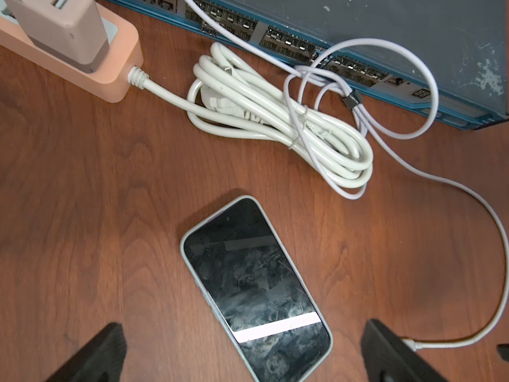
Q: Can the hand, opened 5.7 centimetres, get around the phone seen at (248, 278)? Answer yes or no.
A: no
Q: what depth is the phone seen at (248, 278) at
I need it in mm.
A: Approximately 213 millimetres.
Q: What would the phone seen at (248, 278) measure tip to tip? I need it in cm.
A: around 15.3 centimetres
